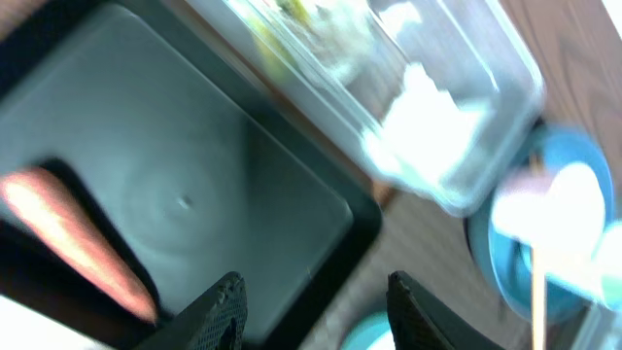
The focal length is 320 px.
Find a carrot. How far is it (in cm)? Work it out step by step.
Location: (42, 203)
Edges: (12, 173), (155, 316)
Size in pixels = √((155 - 12)² + (316 - 173)²) = 202 px
Physical size ≈ 13.1 cm
Distance = focal length · physical size / size in pixels = 320 · 13.1 / 202 = 20.8 cm
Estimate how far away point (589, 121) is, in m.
0.417
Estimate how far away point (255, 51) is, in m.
0.247
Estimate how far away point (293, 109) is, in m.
0.262
